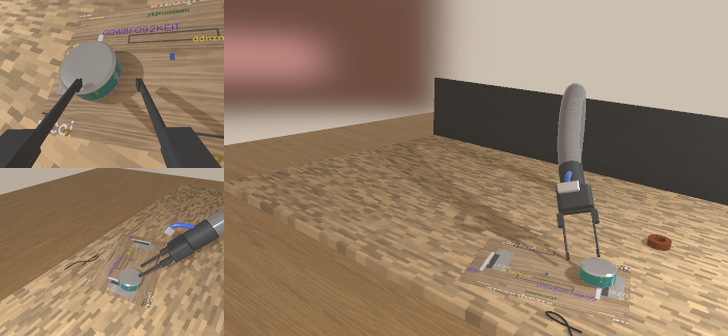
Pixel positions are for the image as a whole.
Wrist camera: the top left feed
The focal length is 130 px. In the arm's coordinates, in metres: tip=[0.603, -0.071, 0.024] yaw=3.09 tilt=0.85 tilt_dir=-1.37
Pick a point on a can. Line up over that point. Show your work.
Can: pixel (91, 69)
Going straight down, the gripper lands at: (116, 91)
Error right in the picture ≈ -0.023 m
Error up in the picture ≈ 0.019 m
Picture right, in the arm's axes = (cos(yaw), sin(yaw)) = (cos(3.09), sin(3.09)) = (-0.999, 0.052)
Picture up, in the arm's axes = (-sin(yaw), cos(yaw)) = (-0.052, -0.999)
Move = error right × picture right + error up × picture up = -0.023 × (-0.999, 0.052) + 0.019 × (-0.052, -0.999) = (0.022, -0.020) m
Target = tip + move = (0.603, -0.071) + (0.022, -0.020) = (0.625, -0.091) m
Distance to move = √(0.022² + (-0.020)²) = 0.030 m
Lined up before moving (within 0.02 m)? 0.030 ≥ 0.02, so no
